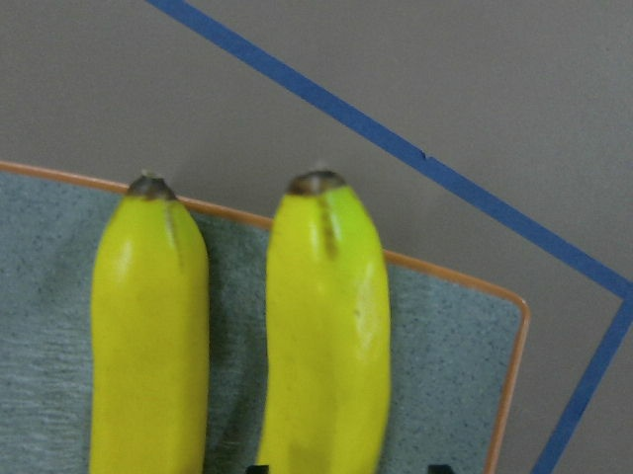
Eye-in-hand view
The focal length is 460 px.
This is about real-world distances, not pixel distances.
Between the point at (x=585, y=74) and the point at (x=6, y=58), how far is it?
28.7 cm

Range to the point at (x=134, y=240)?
14.7 cm

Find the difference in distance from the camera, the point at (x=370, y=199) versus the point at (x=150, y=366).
7.7 cm

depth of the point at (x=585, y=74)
23.8 cm

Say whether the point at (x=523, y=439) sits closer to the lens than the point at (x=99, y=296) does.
No

